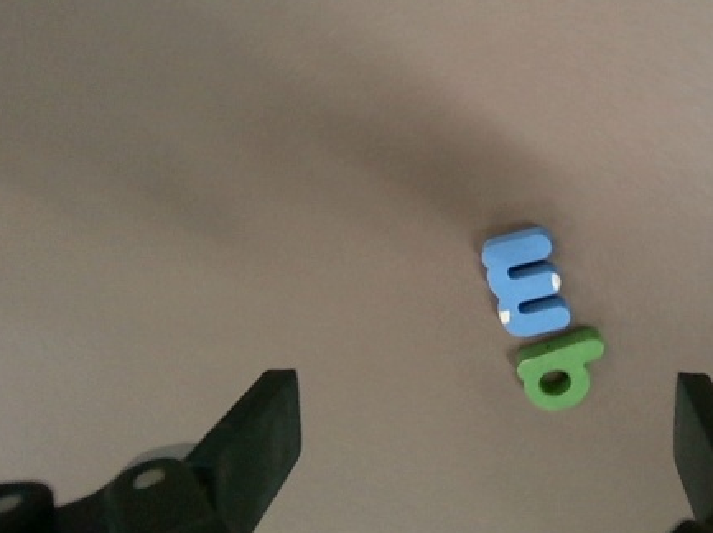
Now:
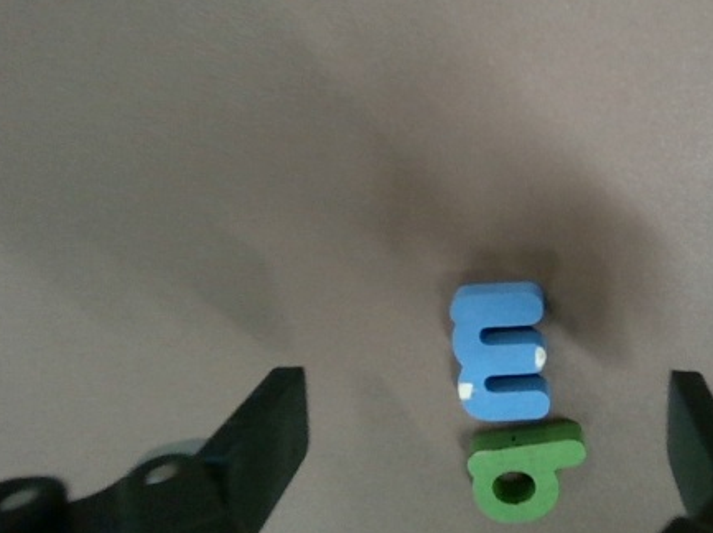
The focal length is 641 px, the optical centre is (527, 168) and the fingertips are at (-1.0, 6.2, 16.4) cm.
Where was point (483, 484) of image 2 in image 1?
[531, 384]
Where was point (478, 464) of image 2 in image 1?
[525, 370]
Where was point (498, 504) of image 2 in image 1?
[545, 397]
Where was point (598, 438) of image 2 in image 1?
[612, 335]
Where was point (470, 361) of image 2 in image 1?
[503, 293]
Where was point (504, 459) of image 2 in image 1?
[544, 362]
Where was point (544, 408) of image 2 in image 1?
[566, 319]
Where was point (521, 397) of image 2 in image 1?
[548, 313]
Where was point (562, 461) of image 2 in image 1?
[587, 356]
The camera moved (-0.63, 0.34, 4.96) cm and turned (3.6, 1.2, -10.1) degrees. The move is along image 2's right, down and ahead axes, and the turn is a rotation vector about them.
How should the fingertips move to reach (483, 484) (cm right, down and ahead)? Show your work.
Match in image 1: (531, 384)
Lens distortion: small
With the camera's turn undone = (531, 384) rotated by (-3.6, -1.2, 10.1) degrees = (475, 426)
Parallax in y = 426 − 484 = -58 px
Pixels from centre = 426 − 168 = 258 px
Depth = (focal length × move down − pixels from centre × move ahead) / parallax = (641 × 0.34 − 258 × 4.96) / (-58) = (217.94 − 1279.68) / (-58) = -1061.74 / (-58) = 18.3 cm
Right of the camera = (x − centre x) × depth / focal length = (483 − 527) × 18.3 / 641 = -1.3 cm
Down from the camera = (y − centre y) × depth / focal length = (484 − 168) × 18.3 / 641 = 9.0 cm
From the fingertips = (right, down, depth) − fingertips = (-1.3, 9.0, 18.3) − (-1.0, 6.2, 16.4) = (-0.3, 2.8, 1.9) cm
Is that point where the fingertips would close? no
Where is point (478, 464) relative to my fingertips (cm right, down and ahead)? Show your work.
Match in image 1: (525, 370)
Lens distortion: small
With the camera's turn undone = (525, 370) rotated by (-3.6, -1.2, 10.1) degrees = (472, 410)
Parallax in y = 410 − 464 = -54 px
Pixels from centre = 410 − 168 = 242 px
Depth = (focal length × move down − pixels from centre × move ahead) / parallax = (641 × 0.34 − 242 × 4.96) / (-54) = (217.94 − 1200.32) / (-54) = -982.38 / (-54) = 18.2 cm
Right of the camera = (x − centre x) × depth / focal length = (478 − 527) × 18.2 / 641 = -1.4 cm
Down from the camera = (y − centre y) × depth / focal length = (464 − 168) × 18.2 / 641 = 8.4 cm
From the fingertips = (right, down, depth) − fingertips = (-1.4, 8.4, 18.2) − (-1.0, 6.2, 16.4) = (-0.4, 2.2, 1.8) cm
Is that point where the fingertips would close? no
